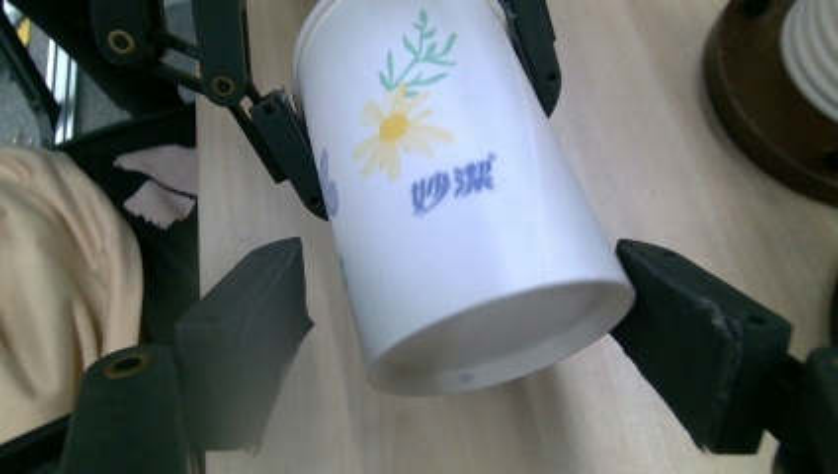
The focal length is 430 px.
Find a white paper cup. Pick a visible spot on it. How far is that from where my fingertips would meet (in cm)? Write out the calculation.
Where the fingertips would meet: pixel (452, 261), depth: about 11.2 cm
White paper cup: pixel (487, 283), depth: about 6.8 cm
Ahead = object depth - fingertip depth = 6.8 - 11.2 = -4.4 cm
Right of the fingertips: about 0.2 cm
Down from the fingertips: about 0.1 cm
Distance = sqrt(ahead^2 + right^2 + down^2) = sqrt((-4.4)^2 + 0.2^2 + 0.1^2) = 4.4 cm
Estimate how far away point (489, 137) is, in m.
0.08
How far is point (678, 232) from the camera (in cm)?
14.8
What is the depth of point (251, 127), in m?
0.12
